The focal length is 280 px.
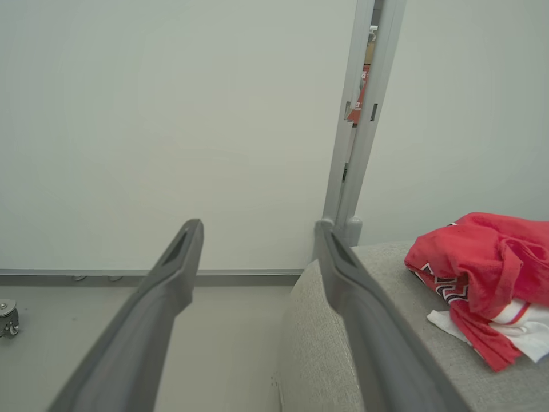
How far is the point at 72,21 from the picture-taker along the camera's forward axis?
1.539 feet

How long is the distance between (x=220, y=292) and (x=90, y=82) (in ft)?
1.79

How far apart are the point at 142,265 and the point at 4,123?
414 mm

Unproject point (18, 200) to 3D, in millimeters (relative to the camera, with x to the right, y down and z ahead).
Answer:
(-584, -15, 586)

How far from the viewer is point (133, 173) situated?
59.4 centimetres

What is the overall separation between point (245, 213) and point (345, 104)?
1.015 feet

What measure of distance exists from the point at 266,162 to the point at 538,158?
0.62 metres

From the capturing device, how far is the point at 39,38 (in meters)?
0.47

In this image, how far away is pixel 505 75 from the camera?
598 millimetres

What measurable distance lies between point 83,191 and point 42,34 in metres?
0.30

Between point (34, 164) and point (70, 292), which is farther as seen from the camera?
point (70, 292)

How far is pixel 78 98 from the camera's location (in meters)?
0.52

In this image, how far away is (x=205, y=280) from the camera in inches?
28.98

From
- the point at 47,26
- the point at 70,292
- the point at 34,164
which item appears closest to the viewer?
the point at 47,26

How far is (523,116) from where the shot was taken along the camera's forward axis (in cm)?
63.8

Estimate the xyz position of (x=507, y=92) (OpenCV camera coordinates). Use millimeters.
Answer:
(470, -228, 614)

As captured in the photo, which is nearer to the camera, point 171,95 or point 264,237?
point 171,95

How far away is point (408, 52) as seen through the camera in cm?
56.6

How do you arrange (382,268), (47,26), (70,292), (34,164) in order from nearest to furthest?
(382,268), (47,26), (34,164), (70,292)

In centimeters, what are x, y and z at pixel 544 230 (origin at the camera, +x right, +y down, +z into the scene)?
(25.3, 2.4, 27.7)

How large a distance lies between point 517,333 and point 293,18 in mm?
544

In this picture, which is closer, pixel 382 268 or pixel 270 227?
pixel 382 268

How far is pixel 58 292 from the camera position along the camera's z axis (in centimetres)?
68.7
